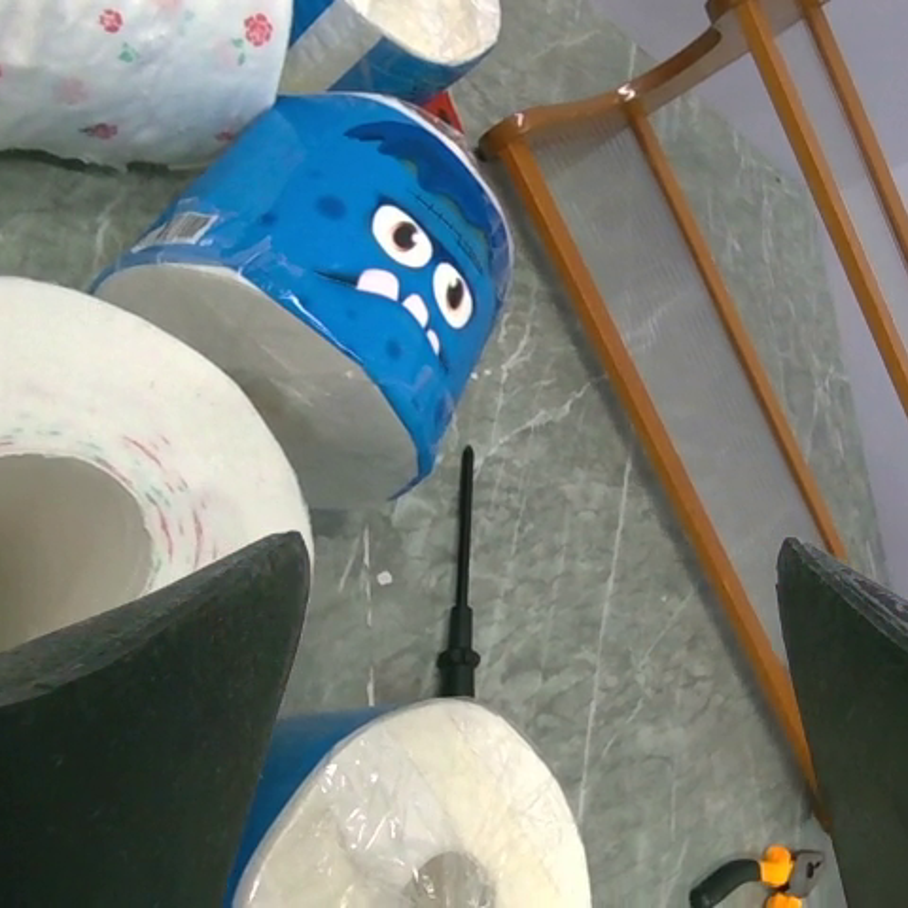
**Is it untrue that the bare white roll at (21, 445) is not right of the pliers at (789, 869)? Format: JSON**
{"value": "no"}

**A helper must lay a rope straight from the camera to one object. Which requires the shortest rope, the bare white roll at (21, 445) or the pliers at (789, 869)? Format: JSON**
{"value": "the bare white roll"}

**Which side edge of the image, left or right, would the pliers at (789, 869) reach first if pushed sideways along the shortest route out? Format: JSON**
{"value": "right"}

